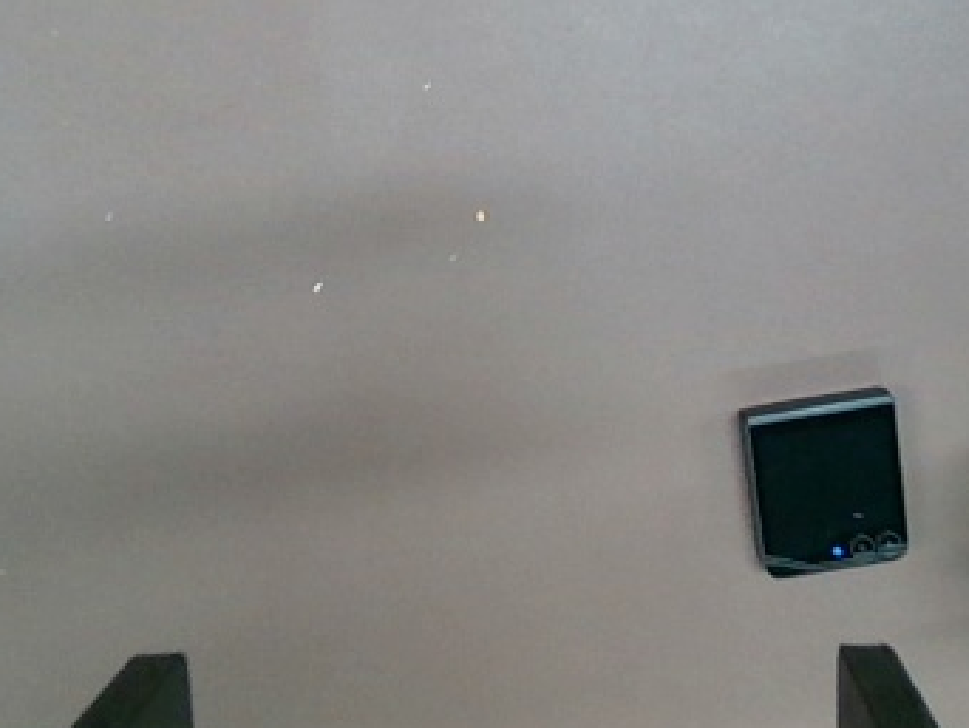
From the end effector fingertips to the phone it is 372 millimetres.
